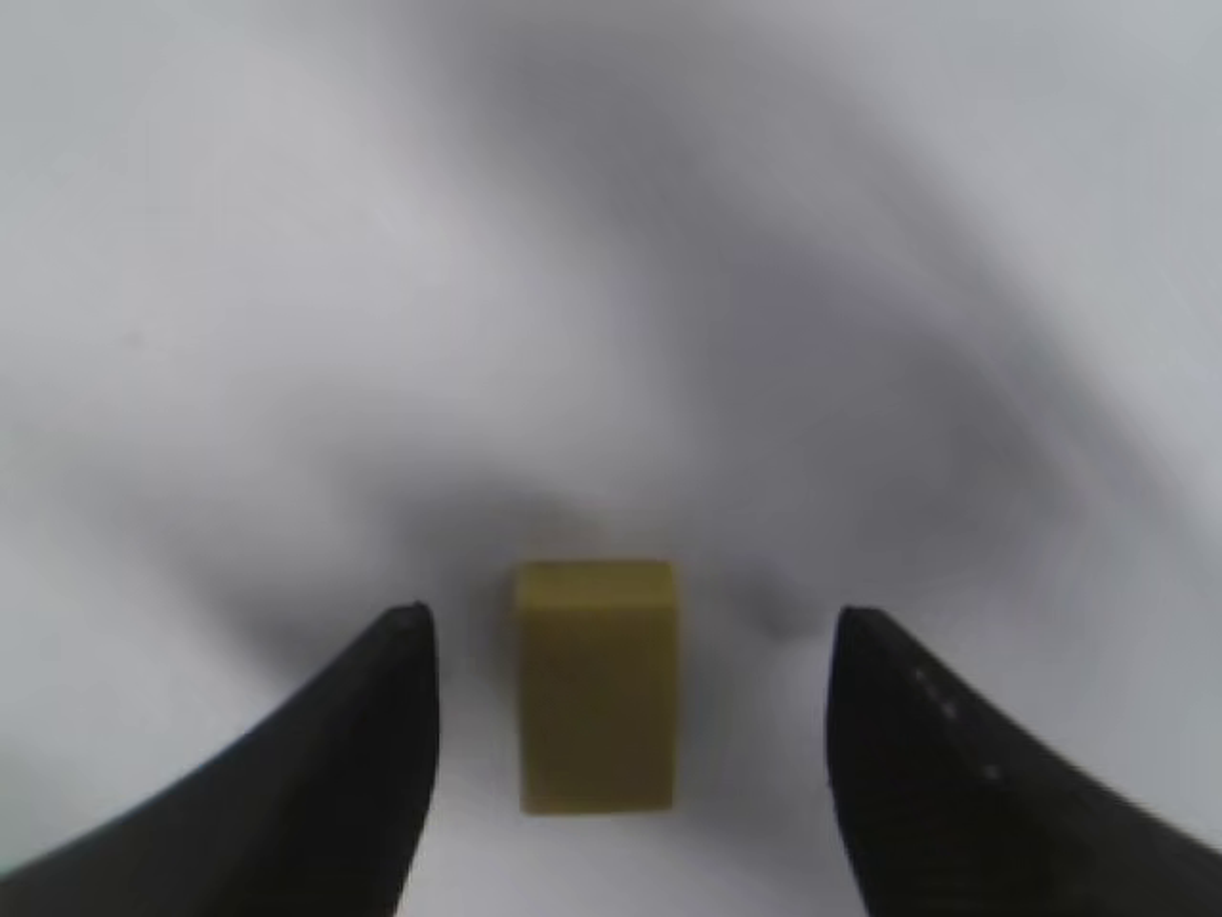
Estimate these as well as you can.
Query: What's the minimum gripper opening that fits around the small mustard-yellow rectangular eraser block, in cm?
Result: 2.1 centimeters
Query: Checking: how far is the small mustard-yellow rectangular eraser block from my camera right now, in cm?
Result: 12.5 centimeters
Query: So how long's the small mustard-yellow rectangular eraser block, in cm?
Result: 3.5 centimeters
